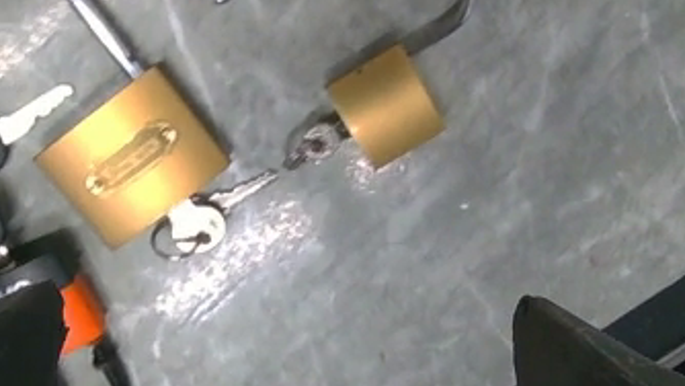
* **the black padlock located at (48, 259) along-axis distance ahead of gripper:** 0.09 meters
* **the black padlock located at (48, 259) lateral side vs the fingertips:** left
